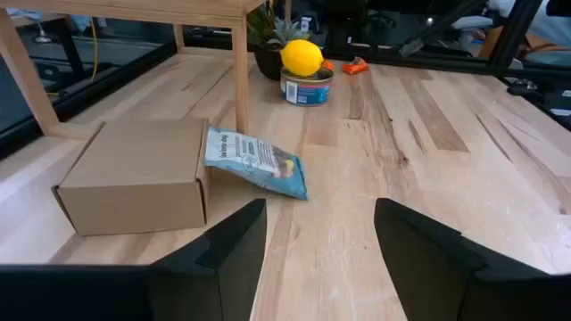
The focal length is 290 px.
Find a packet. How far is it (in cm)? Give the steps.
Pixel: (243, 155)
Opposite edges: (207, 142), (304, 180)
Span in pixels = √((304 - 207)² + (180 - 142)²) = 104 px
Physical span ≈ 10.1 cm
Distance from the camera = focal length · physical span / span in pixels = 290 · 10.1 / 104 = 28.2 cm
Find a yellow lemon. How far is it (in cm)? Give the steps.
Pixel: (302, 58)
Opposite edges: (288, 43), (316, 72)
Span in pixels = √((316 - 288)² + (72 - 43)²) = 40 px
Physical span ≈ 6.1 cm
Distance from the camera = focal length · physical span / span in pixels = 290 · 6.1 / 40 = 44.2 cm
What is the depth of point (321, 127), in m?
0.415
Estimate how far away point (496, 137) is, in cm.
42.1
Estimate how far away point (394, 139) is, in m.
0.400
